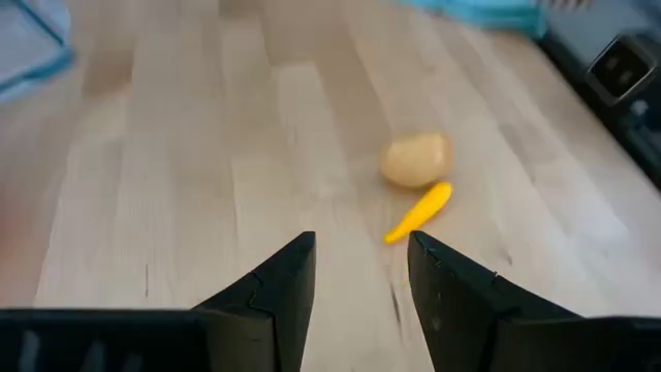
To fit around the tan potato at (x=416, y=159), the fingers should spread 3.8 cm.
The maximum extent of the tan potato at (x=416, y=159) is roughly 5.4 cm.
From the lens, the tan potato at (x=416, y=159) is about 24.2 cm away.
The estimated depth of the slim yellow squash at (x=430, y=205) from the camera is 24.3 cm.
